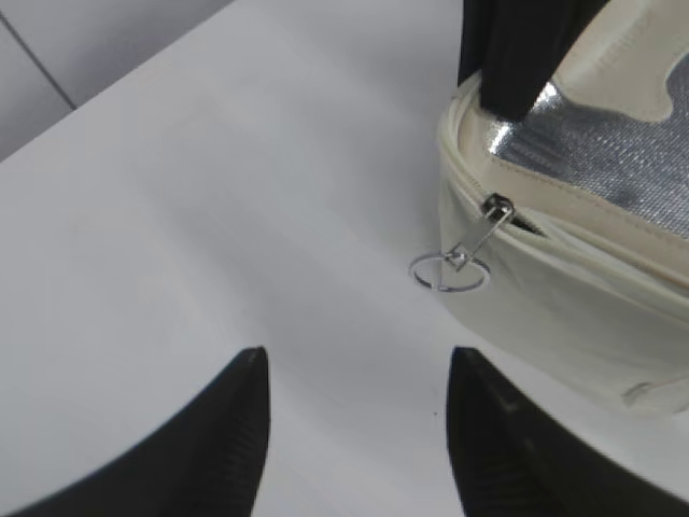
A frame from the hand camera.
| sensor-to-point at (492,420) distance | 8.8 centimetres. |
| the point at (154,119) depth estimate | 34.2 centimetres. |
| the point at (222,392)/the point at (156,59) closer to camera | The point at (222,392). |
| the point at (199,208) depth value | 30.9 centimetres. |
